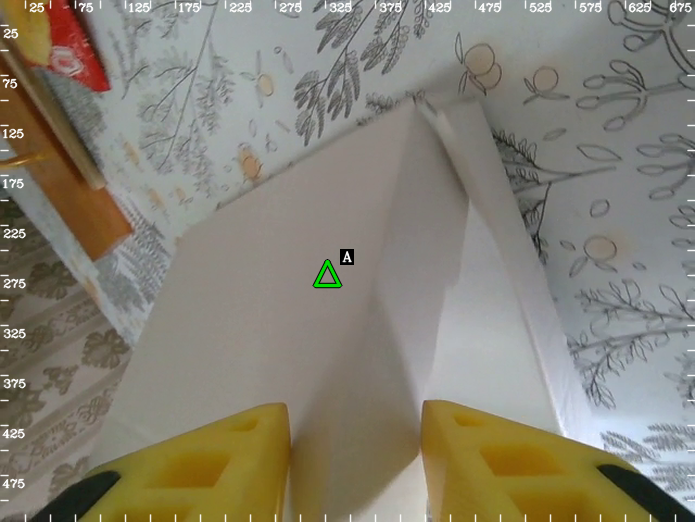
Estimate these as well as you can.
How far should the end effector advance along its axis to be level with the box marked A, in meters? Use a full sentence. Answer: To be level with the box marked A, the gripper must still advance 0.043 m.
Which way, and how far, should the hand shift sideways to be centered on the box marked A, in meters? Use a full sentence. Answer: I need to move sideways to line up with the box marked A, and the move is 0.008 m left.
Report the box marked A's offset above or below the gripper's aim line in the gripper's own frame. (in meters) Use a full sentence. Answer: On the wrist cam picture, the box marked A is away from where the fingers aim, vertically, by 0.015 m up.
